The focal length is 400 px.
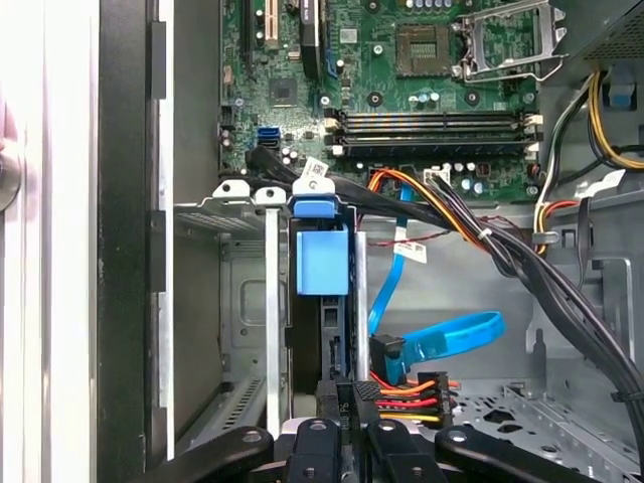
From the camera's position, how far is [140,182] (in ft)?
0.496

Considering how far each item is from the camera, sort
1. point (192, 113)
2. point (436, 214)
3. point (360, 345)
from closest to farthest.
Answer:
point (360, 345)
point (192, 113)
point (436, 214)

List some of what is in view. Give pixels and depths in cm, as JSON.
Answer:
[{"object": "disk", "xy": [324, 302], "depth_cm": 17.0}, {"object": "drive cage", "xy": [248, 302], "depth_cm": 31.9}]

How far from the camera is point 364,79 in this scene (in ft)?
1.022

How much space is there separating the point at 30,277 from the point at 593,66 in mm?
469

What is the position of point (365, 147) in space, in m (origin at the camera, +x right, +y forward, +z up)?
(0.032, 0.279, 0.069)

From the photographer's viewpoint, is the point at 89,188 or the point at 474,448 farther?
the point at 89,188

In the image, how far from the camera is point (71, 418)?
12.75 inches

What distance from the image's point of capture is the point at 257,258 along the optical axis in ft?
1.051

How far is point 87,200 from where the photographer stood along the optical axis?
0.331m

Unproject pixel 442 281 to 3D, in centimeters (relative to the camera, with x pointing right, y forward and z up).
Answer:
(9.9, 32.1, -2.8)

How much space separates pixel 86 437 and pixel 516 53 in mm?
460

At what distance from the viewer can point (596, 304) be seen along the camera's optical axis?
305 millimetres

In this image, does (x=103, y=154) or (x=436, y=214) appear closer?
(x=103, y=154)

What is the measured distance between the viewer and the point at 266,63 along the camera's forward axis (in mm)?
312

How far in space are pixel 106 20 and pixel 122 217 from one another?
0.254ft

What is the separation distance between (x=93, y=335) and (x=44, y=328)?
42mm

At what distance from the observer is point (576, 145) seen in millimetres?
311
